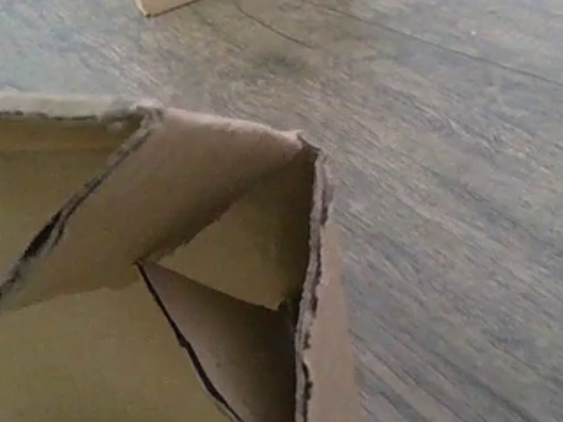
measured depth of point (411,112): 279 mm
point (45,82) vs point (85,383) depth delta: 235 mm
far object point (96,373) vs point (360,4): point (360,4)
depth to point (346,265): 221 mm
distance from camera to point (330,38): 350 mm
